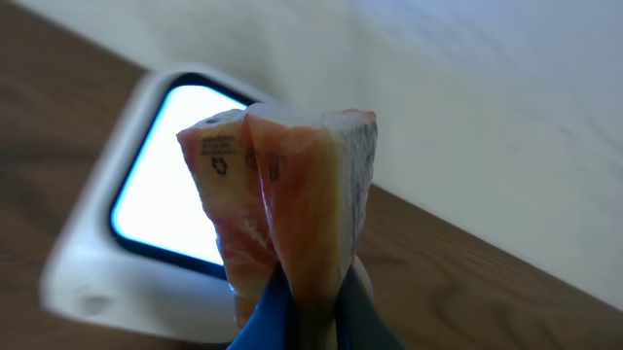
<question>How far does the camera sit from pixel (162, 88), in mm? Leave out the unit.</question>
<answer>144</answer>
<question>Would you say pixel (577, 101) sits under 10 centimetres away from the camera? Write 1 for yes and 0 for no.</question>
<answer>0</answer>
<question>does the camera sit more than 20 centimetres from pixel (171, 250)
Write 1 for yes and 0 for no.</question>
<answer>0</answer>
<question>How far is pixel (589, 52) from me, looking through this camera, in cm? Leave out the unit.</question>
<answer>18.4</answer>
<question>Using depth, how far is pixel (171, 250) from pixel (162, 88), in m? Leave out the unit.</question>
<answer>0.073</answer>
